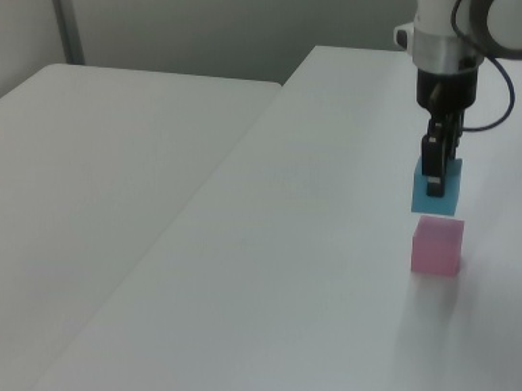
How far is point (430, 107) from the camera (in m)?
1.041
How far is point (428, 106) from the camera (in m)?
1.044
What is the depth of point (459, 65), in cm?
99.2
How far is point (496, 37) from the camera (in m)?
0.867
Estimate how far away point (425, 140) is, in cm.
103.7
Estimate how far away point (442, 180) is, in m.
1.098
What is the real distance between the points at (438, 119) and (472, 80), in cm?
6.2
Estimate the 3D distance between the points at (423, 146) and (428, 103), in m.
0.055
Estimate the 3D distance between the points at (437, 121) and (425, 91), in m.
0.041
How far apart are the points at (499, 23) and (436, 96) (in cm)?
18.0
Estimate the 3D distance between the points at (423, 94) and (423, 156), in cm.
7.8
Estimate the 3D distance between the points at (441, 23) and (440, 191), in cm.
23.4
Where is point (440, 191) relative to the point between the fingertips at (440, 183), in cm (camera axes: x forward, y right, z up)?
-3.2, -0.7, -1.4
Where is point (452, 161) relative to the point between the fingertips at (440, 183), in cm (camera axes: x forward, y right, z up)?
0.6, 1.8, 3.1
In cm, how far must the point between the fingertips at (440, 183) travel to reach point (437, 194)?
4.1
